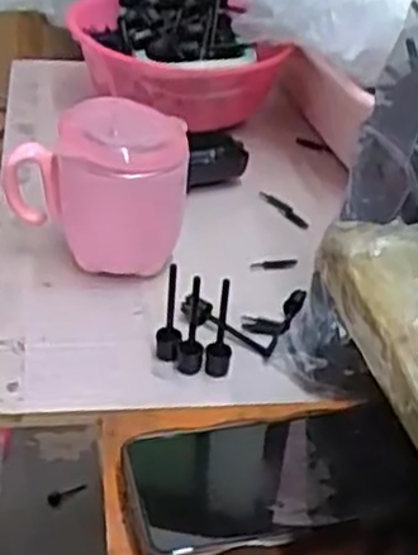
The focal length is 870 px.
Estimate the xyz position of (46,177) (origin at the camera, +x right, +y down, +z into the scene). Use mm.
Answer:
(-105, -64, 571)

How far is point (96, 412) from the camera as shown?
1.531ft

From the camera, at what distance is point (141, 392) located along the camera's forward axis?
484mm

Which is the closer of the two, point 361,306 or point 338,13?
point 361,306

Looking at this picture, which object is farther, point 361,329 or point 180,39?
point 180,39

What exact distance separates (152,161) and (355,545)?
0.250 m

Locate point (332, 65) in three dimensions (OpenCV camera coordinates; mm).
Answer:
(92, -158, 657)

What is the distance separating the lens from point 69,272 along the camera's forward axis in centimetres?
57.3

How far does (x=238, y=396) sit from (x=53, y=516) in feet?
2.816

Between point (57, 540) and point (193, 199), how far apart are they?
736mm

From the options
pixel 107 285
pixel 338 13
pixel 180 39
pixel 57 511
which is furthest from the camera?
pixel 57 511

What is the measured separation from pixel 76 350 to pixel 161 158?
0.124 metres

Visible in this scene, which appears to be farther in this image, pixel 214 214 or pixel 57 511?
pixel 57 511

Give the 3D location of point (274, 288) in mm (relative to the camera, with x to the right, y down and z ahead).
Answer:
(45, 8, 600)

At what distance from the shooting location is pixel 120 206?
62.9 centimetres

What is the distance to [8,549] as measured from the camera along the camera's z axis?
1.203m

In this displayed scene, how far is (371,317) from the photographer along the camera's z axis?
33.2 cm

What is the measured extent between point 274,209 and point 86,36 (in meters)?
0.209

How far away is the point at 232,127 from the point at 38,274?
255 mm

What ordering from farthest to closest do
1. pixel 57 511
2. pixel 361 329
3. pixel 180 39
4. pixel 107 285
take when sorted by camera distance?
pixel 57 511, pixel 180 39, pixel 107 285, pixel 361 329

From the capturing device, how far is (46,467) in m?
1.389

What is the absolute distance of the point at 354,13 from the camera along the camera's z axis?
2.093 feet

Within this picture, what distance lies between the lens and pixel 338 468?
0.576 metres
